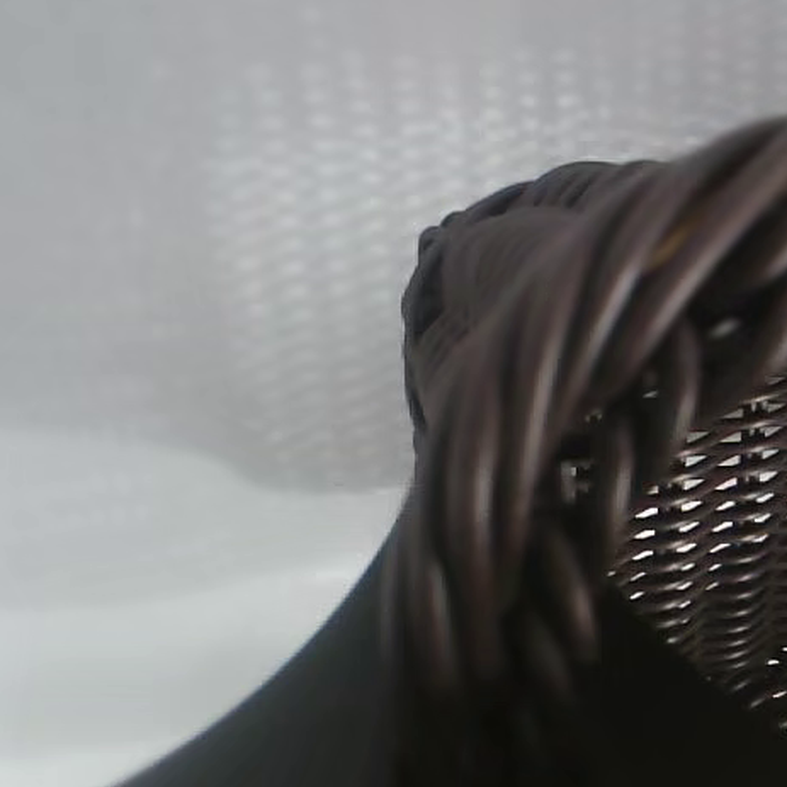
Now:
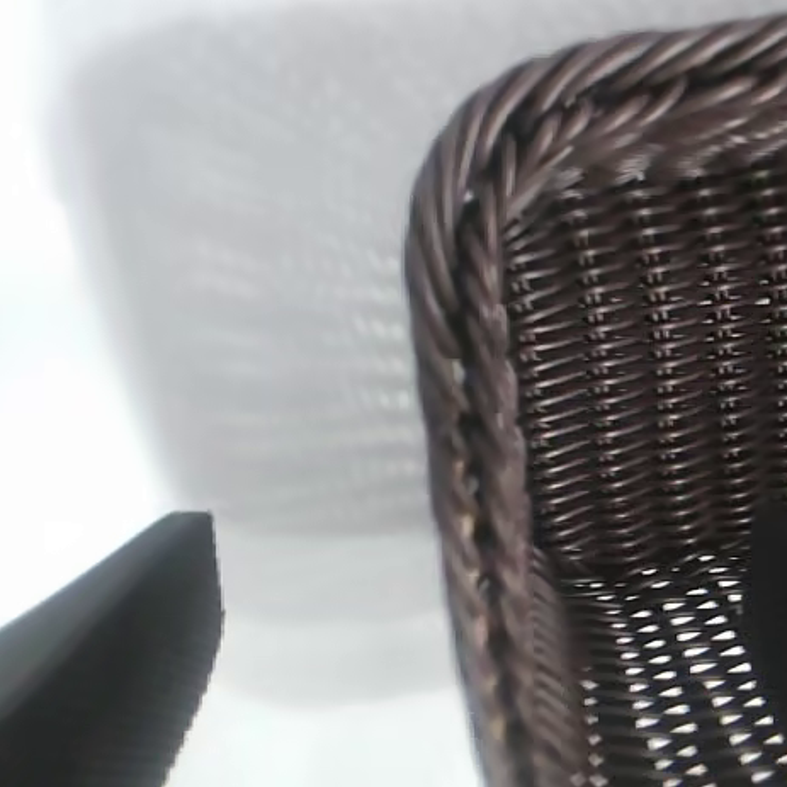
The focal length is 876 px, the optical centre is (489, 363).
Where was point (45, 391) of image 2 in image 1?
out of view
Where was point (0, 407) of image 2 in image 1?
out of view
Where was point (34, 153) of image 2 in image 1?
out of view
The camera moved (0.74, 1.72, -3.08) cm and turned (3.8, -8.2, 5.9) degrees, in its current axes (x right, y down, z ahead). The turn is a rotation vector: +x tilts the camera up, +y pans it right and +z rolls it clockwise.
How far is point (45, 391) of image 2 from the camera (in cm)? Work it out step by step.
Same point in image 1: out of view, so can't triangulate
Estimated depth ~ 25.2 cm
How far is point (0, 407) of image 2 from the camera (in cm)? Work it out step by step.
Same point in image 1: out of view, so can't triangulate
Estimated depth ~ 25.0 cm
